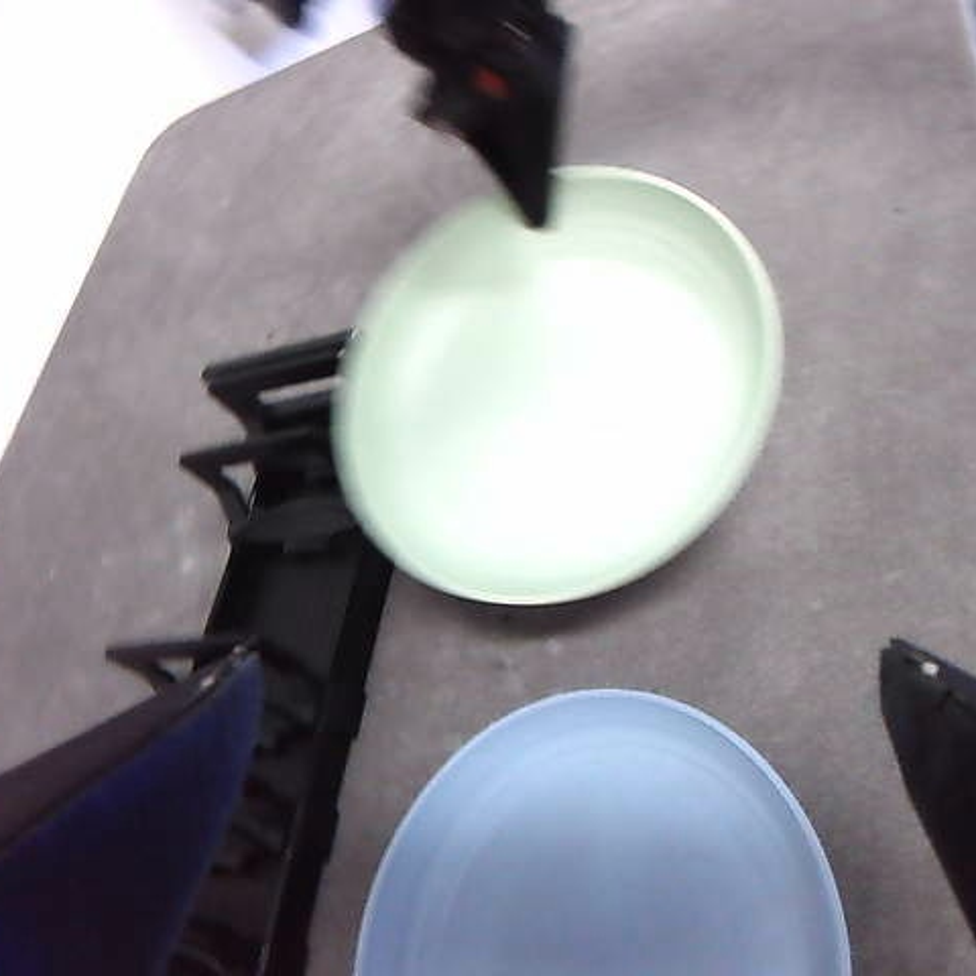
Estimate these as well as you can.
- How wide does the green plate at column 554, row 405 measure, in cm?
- Maybe 21 cm.
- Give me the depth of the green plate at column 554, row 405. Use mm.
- Around 459 mm.
